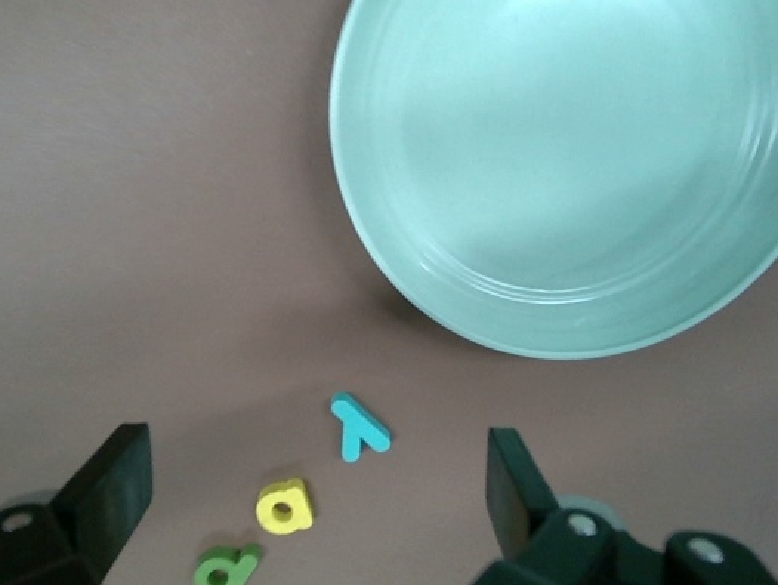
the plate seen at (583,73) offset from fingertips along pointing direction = 8.1 centimetres
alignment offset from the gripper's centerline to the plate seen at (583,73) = Right: 10.2 centimetres / up: 11.6 centimetres
